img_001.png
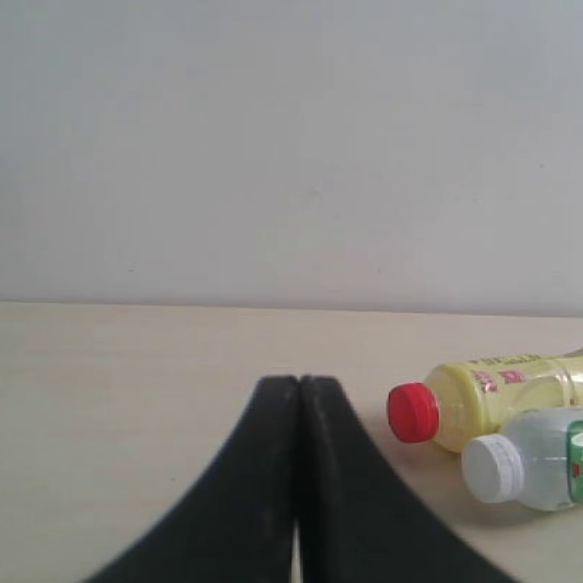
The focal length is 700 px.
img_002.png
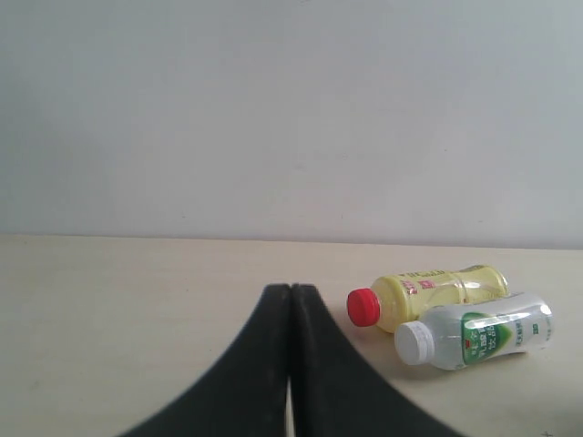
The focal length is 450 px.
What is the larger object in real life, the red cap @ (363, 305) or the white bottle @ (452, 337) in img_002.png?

The white bottle.

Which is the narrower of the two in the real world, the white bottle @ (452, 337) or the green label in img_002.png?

The green label.

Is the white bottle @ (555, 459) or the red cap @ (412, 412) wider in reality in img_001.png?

The white bottle.

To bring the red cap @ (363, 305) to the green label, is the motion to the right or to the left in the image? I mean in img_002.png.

Right.

